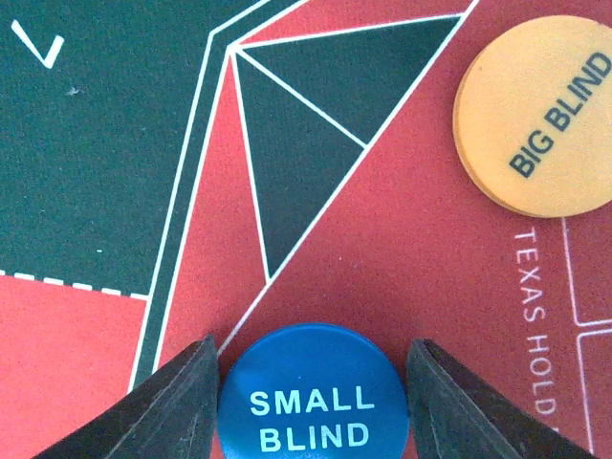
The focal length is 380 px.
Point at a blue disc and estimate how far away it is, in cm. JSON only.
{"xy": [313, 391], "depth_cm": 9.1}
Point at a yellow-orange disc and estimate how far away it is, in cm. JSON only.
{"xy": [532, 115], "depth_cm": 9.0}
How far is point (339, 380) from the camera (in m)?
0.09
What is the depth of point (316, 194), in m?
0.09
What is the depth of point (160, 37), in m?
0.09
